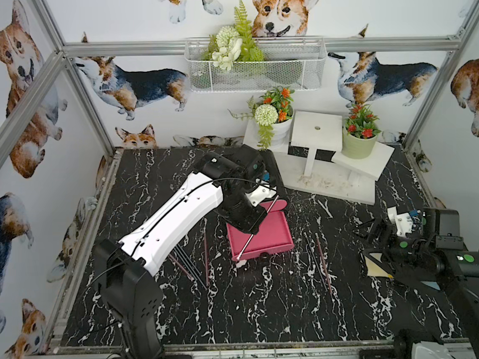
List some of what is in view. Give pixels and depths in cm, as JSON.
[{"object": "red pencil right group", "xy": [325, 269], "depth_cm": 91.7}, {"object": "white wooden stand", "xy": [324, 169], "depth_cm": 114.1}, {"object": "green fern with white flowers", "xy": [231, 44], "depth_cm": 80.3}, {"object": "white pot orange flowers", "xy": [272, 114], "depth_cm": 87.6}, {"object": "green pot red flowers", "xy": [360, 130], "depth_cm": 90.8}, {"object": "red pencil near drawer", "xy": [205, 243], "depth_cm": 97.5}]
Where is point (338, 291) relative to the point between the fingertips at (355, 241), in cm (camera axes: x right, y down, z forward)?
-1.1, 16.2, 10.8
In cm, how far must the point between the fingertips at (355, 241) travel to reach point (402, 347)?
23.8
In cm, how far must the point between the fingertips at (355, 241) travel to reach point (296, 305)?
24.8
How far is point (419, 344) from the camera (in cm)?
64.2
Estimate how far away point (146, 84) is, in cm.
106.0
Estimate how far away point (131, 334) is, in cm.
54.4
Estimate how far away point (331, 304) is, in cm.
85.9
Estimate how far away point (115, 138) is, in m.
1.23
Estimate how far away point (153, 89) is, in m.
1.08
